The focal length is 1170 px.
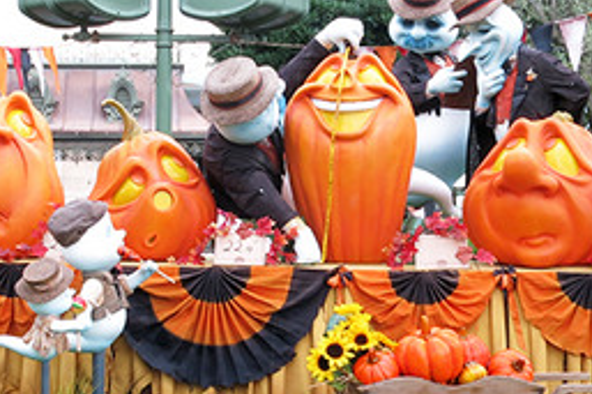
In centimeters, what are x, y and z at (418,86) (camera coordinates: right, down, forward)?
(85, -78, 826)

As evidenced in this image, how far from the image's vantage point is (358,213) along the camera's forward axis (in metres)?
7.12

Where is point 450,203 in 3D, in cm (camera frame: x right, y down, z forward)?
(111, 5, 855)

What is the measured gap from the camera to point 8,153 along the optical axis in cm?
695

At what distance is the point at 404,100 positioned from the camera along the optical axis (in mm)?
7190

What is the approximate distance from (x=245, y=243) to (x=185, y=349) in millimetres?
708

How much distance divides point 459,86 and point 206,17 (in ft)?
6.53

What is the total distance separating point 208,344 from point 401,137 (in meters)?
1.69

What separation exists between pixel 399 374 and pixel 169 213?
73.8 inches

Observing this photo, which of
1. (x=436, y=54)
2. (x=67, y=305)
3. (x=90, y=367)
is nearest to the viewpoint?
(x=67, y=305)

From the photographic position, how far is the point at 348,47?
7750mm

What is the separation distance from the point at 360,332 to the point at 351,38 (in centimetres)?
241

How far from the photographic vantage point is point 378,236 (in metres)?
7.19

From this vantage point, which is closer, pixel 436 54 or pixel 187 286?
pixel 187 286

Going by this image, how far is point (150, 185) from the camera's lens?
23.0ft

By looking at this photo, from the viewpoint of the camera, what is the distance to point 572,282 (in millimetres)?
6715

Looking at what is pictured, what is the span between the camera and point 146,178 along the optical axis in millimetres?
7035

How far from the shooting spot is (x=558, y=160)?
6.96 metres

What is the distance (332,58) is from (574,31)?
8.84 feet

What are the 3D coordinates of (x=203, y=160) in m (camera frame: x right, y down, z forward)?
(-0.59, -0.24, 7.51)

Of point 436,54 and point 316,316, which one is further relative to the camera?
point 436,54

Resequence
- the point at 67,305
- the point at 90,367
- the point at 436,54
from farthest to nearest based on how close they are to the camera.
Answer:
the point at 436,54
the point at 90,367
the point at 67,305

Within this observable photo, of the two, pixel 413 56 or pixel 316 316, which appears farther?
pixel 413 56
